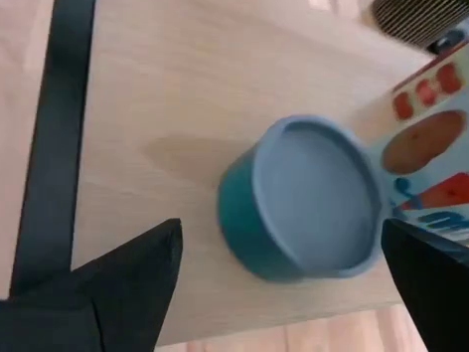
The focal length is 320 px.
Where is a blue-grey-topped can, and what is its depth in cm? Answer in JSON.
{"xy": [304, 207], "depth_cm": 12.5}
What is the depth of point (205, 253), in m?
0.12
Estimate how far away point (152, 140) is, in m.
0.13
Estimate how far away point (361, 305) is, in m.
0.15
